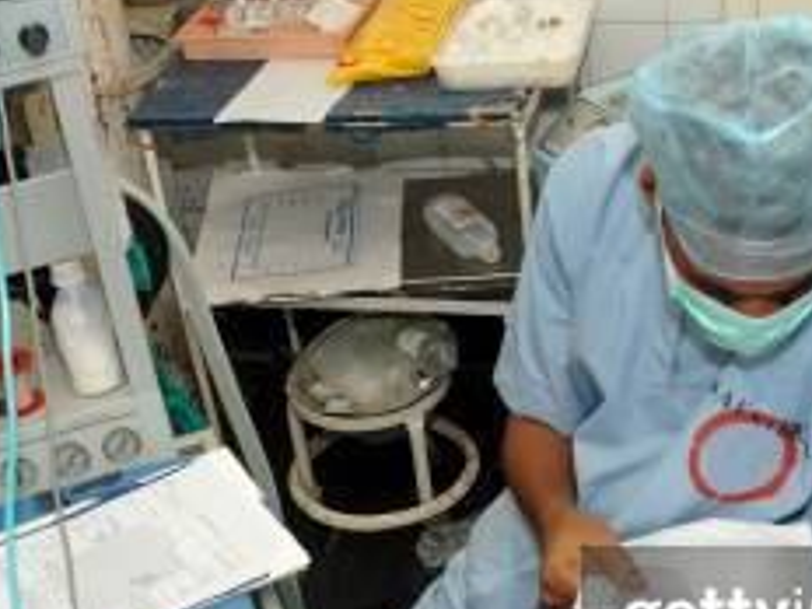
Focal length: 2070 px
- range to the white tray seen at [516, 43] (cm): 255
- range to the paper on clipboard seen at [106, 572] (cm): 175
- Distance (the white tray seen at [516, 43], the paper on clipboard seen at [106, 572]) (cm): 107
